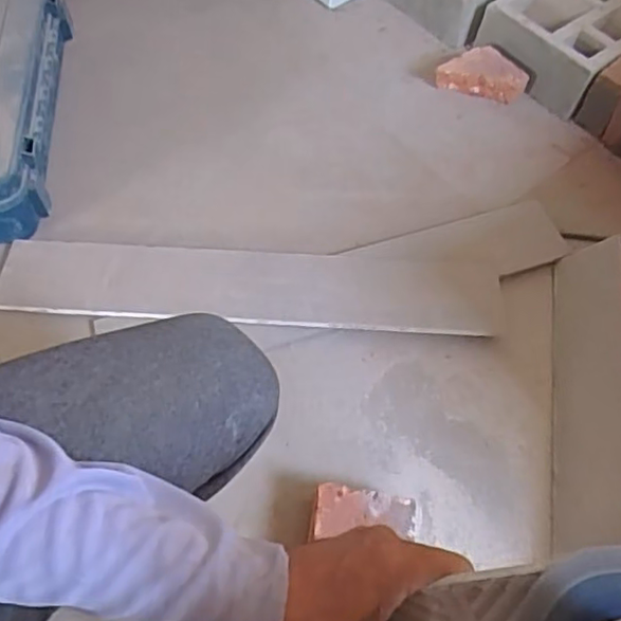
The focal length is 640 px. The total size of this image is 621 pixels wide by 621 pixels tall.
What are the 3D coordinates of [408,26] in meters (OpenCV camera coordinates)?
(0.167, -0.481, 1.054)

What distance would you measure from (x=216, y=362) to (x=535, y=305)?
494 mm

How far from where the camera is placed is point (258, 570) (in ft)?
1.150

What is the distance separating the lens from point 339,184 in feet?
2.878

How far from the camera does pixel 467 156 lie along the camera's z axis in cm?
93.7

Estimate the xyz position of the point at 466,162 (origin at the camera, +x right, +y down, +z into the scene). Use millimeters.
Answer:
(227, -217, 924)

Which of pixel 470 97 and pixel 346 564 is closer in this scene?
pixel 346 564

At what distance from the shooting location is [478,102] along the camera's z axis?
39.10 inches

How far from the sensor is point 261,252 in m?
0.797

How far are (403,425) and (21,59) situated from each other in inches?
25.44

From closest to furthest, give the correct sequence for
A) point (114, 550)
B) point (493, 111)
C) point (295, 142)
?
point (114, 550)
point (295, 142)
point (493, 111)

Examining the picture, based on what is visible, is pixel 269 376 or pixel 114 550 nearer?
pixel 114 550

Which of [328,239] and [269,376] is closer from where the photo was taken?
[269,376]

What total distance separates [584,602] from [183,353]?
0.896 ft

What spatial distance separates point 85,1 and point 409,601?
3.337 feet

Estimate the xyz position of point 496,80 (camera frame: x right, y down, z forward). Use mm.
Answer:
(286, -353, 961)

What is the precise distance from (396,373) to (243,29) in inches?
24.94

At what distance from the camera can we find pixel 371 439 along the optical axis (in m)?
0.712

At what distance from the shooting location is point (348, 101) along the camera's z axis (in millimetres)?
952

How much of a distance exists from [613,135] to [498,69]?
19.6cm

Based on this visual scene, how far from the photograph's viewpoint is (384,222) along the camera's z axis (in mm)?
844

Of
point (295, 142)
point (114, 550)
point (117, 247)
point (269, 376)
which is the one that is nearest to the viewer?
point (114, 550)

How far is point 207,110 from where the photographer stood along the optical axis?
0.955 m
